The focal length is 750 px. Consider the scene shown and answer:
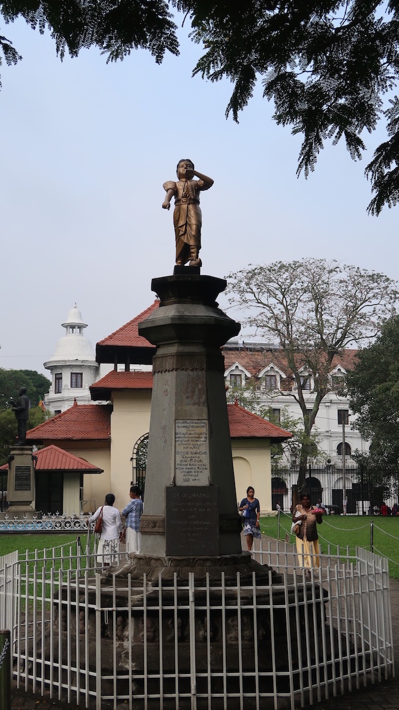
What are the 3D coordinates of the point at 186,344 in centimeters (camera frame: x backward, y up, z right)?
(-826, 12, -15)

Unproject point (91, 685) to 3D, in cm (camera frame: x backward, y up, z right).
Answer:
(-667, -292, -96)

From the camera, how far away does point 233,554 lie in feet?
26.0

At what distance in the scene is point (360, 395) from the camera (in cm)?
5025

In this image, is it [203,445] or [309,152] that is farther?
[203,445]

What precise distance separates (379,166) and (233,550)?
4455mm

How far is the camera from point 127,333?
116ft

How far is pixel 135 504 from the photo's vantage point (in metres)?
12.6

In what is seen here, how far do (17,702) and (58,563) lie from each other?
30.1ft

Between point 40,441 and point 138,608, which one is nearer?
point 138,608

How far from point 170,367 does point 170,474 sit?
3.80 feet

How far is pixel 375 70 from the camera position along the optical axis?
4.83m

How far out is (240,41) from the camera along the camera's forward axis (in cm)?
460

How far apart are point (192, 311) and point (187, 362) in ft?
1.90

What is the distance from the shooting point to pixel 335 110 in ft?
16.7

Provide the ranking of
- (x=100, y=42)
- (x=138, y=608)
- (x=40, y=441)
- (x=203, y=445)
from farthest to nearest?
(x=40, y=441), (x=203, y=445), (x=138, y=608), (x=100, y=42)

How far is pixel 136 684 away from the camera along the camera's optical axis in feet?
21.5

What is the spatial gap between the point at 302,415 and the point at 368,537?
4018 cm

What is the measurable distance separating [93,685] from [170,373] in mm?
3209

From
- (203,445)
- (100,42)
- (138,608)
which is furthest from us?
(203,445)

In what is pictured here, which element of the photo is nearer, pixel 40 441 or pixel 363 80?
pixel 363 80

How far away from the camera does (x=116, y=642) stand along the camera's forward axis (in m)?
6.71

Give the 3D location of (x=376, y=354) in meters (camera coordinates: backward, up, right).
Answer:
(-48.00, 0.02, 11.25)
